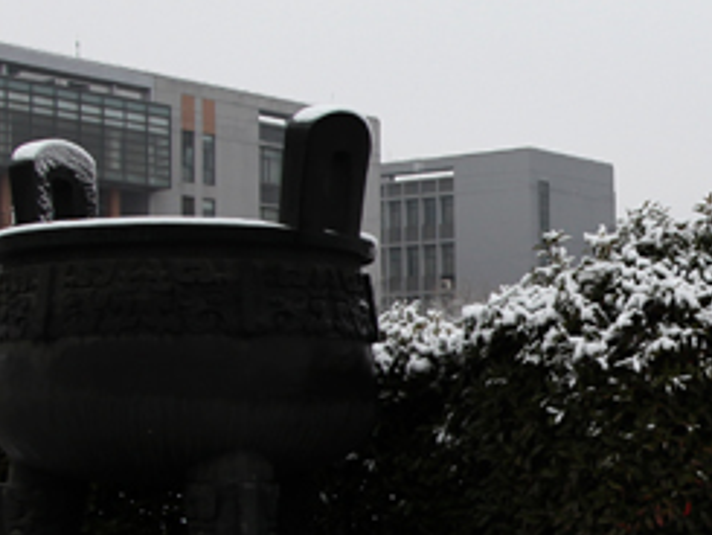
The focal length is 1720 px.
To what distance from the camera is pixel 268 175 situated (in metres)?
70.4

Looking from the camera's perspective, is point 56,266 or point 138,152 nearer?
point 56,266

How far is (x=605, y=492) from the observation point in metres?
8.04

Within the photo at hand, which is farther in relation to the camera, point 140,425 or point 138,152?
point 138,152

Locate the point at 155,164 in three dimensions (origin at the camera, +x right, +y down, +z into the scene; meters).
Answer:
(-6.33, -3.39, 60.57)

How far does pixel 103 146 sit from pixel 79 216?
49713 mm

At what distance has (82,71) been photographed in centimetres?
6352

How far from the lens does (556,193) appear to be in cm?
7917

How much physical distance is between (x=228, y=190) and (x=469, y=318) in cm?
5779

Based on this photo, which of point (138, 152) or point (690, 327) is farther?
point (138, 152)

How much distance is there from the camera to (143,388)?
8.23 m

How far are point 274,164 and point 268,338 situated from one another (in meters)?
60.5

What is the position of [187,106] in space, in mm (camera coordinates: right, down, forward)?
(-5765, -5809, 65810)

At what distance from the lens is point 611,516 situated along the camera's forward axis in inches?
317

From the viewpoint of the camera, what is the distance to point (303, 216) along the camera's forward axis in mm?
8539

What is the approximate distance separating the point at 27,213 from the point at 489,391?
275 centimetres

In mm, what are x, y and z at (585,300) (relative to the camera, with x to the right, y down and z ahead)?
(1136, 165, 8572)

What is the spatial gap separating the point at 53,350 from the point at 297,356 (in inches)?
42.4

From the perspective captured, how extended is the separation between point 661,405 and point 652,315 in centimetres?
51

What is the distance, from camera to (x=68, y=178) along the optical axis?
998 cm

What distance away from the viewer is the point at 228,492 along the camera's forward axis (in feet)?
27.3
